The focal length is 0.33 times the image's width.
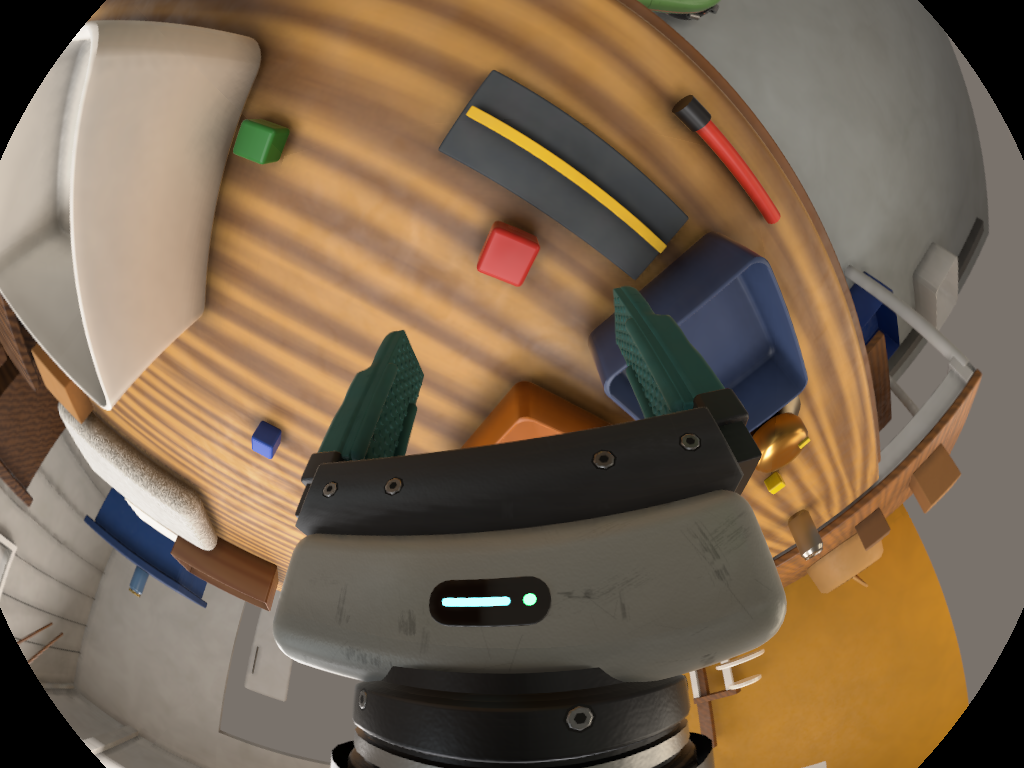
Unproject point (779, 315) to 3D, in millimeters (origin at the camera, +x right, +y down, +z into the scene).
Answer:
(224, -57, 216)

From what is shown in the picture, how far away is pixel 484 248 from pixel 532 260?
3.4 centimetres

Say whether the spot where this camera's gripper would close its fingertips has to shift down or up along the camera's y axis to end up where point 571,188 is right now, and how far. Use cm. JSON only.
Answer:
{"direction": "up", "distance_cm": 11.3}

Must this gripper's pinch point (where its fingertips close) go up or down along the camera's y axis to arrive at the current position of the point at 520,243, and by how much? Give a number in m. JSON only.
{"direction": "up", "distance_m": 0.072}

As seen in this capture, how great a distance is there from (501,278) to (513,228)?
0.04 metres

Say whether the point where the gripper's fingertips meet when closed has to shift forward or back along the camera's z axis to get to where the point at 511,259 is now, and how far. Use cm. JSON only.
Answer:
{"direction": "forward", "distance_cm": 7.0}

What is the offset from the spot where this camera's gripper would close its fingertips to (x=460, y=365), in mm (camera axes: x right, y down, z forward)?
(-48, 6, 163)

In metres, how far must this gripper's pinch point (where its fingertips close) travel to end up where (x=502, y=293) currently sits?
0.13

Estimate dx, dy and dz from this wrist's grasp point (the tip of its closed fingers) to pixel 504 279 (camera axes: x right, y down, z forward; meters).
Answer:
(-0.005, -0.051, 0.080)

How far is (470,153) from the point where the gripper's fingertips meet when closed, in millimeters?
139

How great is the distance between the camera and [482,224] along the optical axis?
0.763 feet

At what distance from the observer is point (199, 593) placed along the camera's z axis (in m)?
1.25

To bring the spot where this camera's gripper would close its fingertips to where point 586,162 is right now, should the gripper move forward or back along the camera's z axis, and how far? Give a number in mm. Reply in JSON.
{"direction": "forward", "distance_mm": 41}

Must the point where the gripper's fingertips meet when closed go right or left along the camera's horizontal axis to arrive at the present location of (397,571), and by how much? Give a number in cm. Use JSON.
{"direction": "left", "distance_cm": 2.0}

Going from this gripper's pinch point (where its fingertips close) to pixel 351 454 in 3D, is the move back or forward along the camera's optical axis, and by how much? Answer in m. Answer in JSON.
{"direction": "back", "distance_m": 0.060}

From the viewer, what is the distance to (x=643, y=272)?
10.10 inches

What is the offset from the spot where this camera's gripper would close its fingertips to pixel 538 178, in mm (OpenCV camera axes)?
(18, -118, 49)

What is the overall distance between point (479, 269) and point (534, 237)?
4.7 cm

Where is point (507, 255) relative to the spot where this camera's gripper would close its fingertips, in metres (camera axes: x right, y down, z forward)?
(-0.003, -0.065, 0.068)

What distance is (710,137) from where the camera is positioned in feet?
0.55
